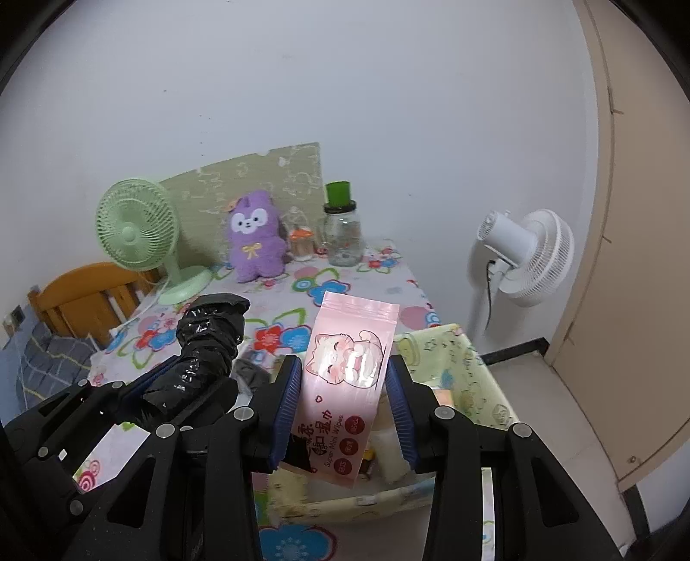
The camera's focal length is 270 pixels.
the spot at pixel 416,403 camera depth (cm) = 8
sensor-to-spot at pixel 308,384 distance (cm) = 12
the spot at pixel 235,266 camera distance (cm) = 58
the spot at pixel 193,381 z-depth (cm) = 11
depth reading for the spot at pixel 153,263 (cm) = 48
